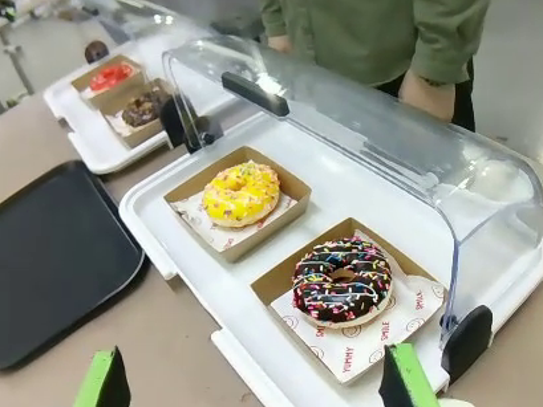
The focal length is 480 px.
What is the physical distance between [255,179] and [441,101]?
0.315 metres

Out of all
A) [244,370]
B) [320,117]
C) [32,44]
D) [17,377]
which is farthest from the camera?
[32,44]

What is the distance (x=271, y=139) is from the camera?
0.686 metres

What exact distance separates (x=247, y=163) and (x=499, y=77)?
205.0 cm

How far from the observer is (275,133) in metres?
0.695

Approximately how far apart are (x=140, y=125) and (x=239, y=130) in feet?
0.638

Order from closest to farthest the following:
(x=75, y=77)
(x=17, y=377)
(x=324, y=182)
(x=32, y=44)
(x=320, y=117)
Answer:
1. (x=320, y=117)
2. (x=17, y=377)
3. (x=324, y=182)
4. (x=75, y=77)
5. (x=32, y=44)

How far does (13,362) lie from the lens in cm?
48.2

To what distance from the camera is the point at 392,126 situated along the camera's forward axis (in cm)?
35.5

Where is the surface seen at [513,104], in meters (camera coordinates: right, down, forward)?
(1.110, -0.461, 1.987)

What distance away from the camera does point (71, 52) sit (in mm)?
3152

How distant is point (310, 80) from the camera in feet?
1.387

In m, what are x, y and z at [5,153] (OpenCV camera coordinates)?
(-0.543, -0.103, 0.876)

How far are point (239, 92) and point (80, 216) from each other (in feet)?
1.233

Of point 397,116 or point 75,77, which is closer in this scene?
point 397,116

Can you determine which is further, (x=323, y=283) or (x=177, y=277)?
(x=177, y=277)

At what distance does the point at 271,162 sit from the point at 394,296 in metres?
0.241

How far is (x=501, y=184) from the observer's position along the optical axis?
313mm

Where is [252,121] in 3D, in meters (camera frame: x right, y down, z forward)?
(-0.027, -0.121, 0.697)

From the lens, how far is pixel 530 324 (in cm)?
39.1

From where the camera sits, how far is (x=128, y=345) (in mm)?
483

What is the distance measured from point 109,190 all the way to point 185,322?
0.296m

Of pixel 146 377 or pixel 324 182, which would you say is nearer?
pixel 146 377
